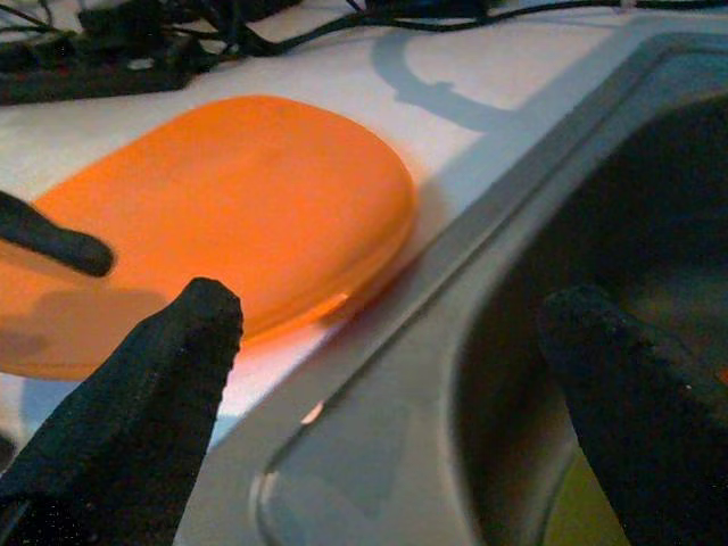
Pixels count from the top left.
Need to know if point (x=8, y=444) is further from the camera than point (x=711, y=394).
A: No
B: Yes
B
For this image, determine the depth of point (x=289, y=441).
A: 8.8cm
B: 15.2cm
B
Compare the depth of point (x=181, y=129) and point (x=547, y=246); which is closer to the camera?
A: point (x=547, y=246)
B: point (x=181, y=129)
A
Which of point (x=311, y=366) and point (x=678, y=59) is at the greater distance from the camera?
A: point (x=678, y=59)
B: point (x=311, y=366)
A
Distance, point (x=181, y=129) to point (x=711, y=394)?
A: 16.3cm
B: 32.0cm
B
